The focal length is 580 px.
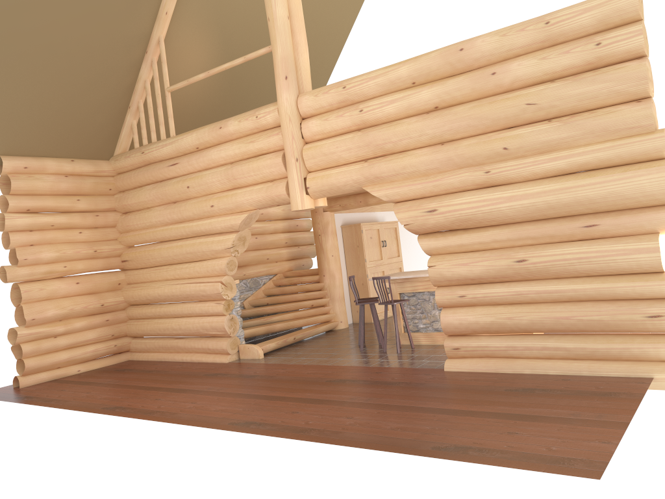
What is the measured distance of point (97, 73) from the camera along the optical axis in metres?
11.3

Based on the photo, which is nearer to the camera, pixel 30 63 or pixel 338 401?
pixel 338 401

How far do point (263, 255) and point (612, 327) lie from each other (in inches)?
330

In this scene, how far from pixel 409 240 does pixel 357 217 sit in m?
2.71

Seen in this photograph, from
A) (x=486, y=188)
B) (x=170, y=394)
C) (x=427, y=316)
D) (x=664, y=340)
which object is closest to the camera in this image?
(x=664, y=340)

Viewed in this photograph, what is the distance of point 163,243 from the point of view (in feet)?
39.1

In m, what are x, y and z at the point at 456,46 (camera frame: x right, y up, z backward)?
(1.69, 2.75, -7.80)

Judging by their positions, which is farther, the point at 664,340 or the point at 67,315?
the point at 67,315

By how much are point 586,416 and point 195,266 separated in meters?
7.83

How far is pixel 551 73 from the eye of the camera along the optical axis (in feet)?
23.6

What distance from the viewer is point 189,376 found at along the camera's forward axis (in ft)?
32.6

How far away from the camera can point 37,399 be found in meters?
9.58

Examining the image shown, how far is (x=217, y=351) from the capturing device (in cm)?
1101

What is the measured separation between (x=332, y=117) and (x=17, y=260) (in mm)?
6881

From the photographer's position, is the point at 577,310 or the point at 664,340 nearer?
the point at 664,340

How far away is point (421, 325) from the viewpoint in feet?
34.0

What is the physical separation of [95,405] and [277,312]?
514 centimetres

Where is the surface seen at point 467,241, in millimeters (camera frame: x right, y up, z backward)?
(1862, 112, -7956)

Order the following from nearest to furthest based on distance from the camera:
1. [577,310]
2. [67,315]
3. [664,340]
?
[664,340]
[577,310]
[67,315]

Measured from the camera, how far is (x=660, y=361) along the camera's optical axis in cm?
666

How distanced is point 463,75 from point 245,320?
7101 millimetres

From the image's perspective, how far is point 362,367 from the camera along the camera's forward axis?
900 centimetres

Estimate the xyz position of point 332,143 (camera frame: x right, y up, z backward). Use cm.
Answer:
(1, 166, -907)
